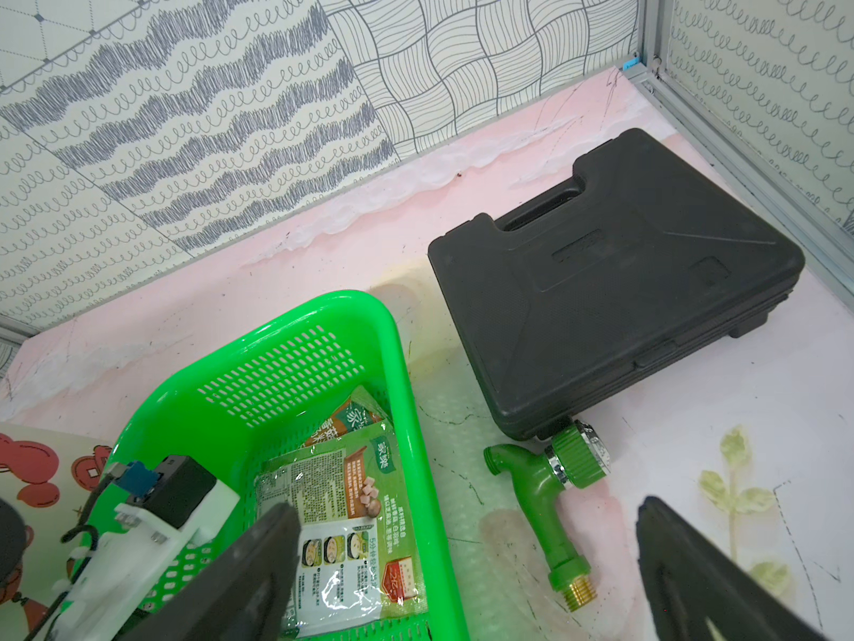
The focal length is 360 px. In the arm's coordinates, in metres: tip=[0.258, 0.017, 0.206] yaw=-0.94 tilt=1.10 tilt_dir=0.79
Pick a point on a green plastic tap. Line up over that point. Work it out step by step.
Green plastic tap: at (571, 461)
Where the gripper would land: (547, 556)
Gap right in the picture ≈ 0.024 m
Gap up in the picture ≈ 0.050 m
Picture right, in the arm's axes = (cos(yaw), sin(yaw)) = (cos(-0.94), sin(-0.94)) = (0.590, -0.808)
Picture up, in the arm's axes = (-sin(yaw), cos(yaw)) = (0.808, 0.590)
Move = gap right · picture right + gap up · picture up = 0.024 · (0.590, -0.808) + 0.050 · (0.808, 0.590) = (0.055, 0.010) m
Target = tip + move = (0.258, 0.017) + (0.055, 0.010) = (0.313, 0.027) m
Distance to move = √(0.055² + 0.010²) = 0.056 m
Lined up before the move (within 0.02 m)? 0.056 ≥ 0.02, so no
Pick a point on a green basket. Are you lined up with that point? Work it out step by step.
Green basket: at (240, 408)
Where the gripper would land: (547, 556)
Gap right in the picture ≈ -0.277 m
Gap up in the picture ≈ 0.116 m
Picture right, in the arm's axes = (cos(yaw), sin(yaw)) = (cos(-0.94), sin(-0.94)) = (0.590, -0.808)
Picture up, in the arm's axes = (-sin(yaw), cos(yaw)) = (0.808, 0.590)
Move = gap right · picture right + gap up · picture up = -0.277 · (0.590, -0.808) + 0.116 · (0.808, 0.590) = (-0.070, 0.292) m
Target = tip + move = (0.258, 0.017) + (-0.070, 0.292) = (0.188, 0.309) m
Distance to move = √((-0.070)² + 0.292²) = 0.300 m
Lined up (within 0.02 m)? 0.300 ≥ 0.02, so no
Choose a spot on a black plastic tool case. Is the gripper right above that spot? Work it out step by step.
Black plastic tool case: at (632, 265)
Where the gripper would land: (547, 556)
Gap right in the picture ≈ 0.090 m
Gap up in the picture ≈ 0.167 m
Picture right, in the arm's axes = (cos(yaw), sin(yaw)) = (cos(-0.94), sin(-0.94)) = (0.590, -0.808)
Picture up, in the arm's axes = (-sin(yaw), cos(yaw)) = (0.808, 0.590)
Move = gap right · picture right + gap up · picture up = 0.090 · (0.590, -0.808) + 0.167 · (0.808, 0.590) = (0.188, 0.026) m
Target = tip + move = (0.258, 0.017) + (0.188, 0.026) = (0.446, 0.043) m
Distance to move = √(0.188² + 0.026²) = 0.190 m
Lined up (within 0.02 m)? 0.190 ≥ 0.02, so no
